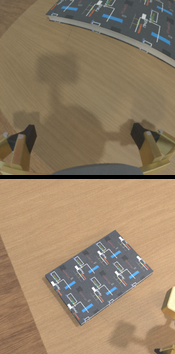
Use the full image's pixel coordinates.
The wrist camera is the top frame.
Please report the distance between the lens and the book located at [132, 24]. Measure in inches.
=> 4.9 in from the camera.
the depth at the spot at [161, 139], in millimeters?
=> 84 mm or so.
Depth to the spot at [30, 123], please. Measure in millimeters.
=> About 128 mm.
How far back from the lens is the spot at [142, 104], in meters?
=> The depth is 0.118 m.
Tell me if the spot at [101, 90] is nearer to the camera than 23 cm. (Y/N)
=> Y.
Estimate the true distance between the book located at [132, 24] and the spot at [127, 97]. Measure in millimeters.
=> I'd say 91 mm.
